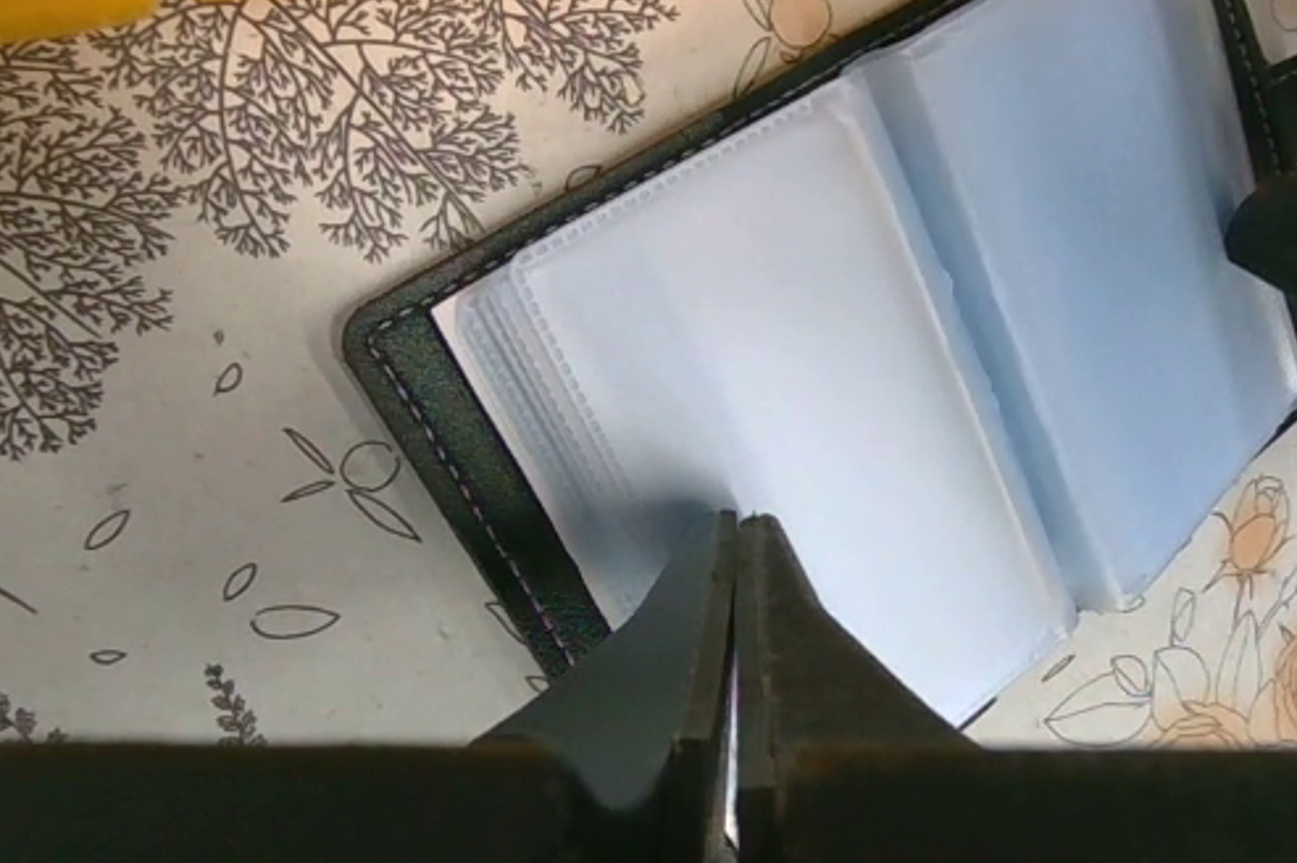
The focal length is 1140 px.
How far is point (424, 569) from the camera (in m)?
0.15
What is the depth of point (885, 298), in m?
0.17
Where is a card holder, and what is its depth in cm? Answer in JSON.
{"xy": [574, 382], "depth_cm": 14.8}
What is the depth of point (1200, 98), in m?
0.19
